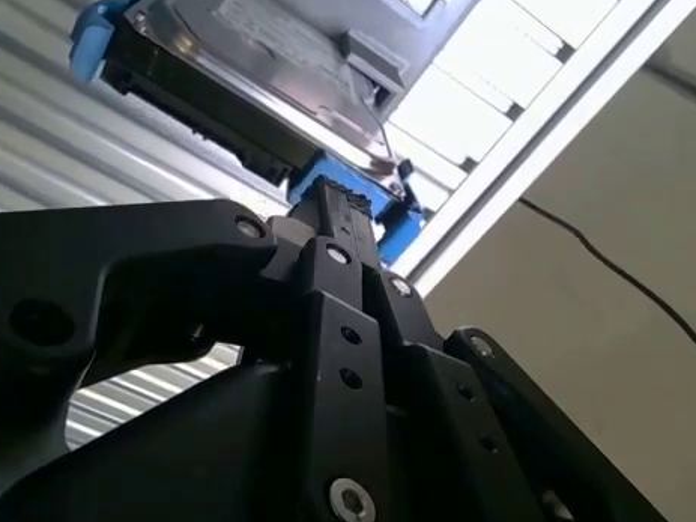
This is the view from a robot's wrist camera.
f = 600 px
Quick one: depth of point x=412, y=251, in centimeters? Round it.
39 centimeters.
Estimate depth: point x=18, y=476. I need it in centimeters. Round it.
6 centimeters.
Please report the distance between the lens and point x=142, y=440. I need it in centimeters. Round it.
7 centimeters.
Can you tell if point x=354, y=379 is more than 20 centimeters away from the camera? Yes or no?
No.
